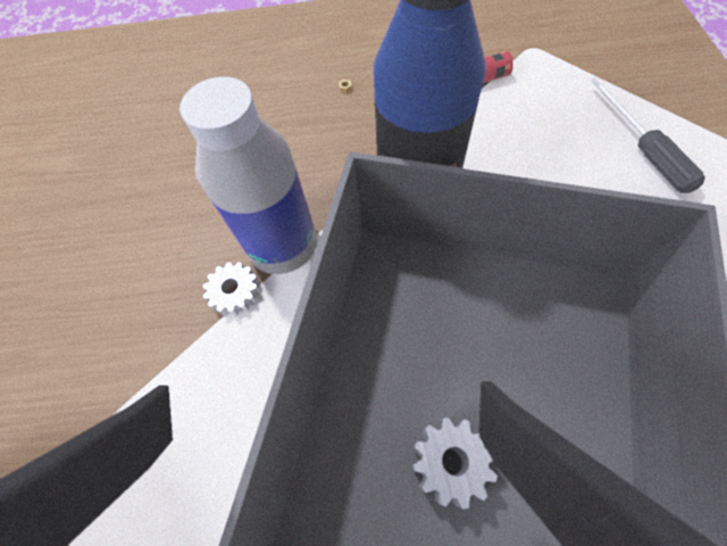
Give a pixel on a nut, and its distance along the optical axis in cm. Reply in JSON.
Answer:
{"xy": [345, 85], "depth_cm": 34.1}

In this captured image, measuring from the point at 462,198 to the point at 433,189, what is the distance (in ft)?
0.06

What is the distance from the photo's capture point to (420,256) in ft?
0.86

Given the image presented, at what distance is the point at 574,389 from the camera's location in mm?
222

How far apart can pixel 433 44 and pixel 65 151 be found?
1.030 feet

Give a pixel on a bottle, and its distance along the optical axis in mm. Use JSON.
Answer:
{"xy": [249, 175], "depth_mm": 188}

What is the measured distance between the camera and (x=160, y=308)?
0.26 m

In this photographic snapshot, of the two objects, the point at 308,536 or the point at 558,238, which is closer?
the point at 308,536

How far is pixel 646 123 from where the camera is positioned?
0.30 metres

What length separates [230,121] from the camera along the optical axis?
0.17 meters

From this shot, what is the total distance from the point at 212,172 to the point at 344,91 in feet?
0.62

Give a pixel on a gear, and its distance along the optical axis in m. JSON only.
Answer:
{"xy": [469, 463], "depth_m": 0.189}

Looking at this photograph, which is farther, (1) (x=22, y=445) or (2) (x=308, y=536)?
(1) (x=22, y=445)

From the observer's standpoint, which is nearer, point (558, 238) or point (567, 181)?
point (558, 238)

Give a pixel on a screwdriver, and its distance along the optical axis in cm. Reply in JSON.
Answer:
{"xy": [662, 152], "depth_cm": 27.3}

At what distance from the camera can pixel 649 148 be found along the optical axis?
28.0 cm

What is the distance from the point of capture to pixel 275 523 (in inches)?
7.69

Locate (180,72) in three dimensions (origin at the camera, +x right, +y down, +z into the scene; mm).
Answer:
(-162, -177, 361)

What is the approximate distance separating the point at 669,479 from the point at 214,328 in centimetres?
24.3

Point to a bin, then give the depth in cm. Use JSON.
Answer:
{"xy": [508, 312], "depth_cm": 24.3}

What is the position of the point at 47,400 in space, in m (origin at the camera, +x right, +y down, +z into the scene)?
(-0.186, 0.075, 0.240)

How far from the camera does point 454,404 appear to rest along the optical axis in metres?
0.22
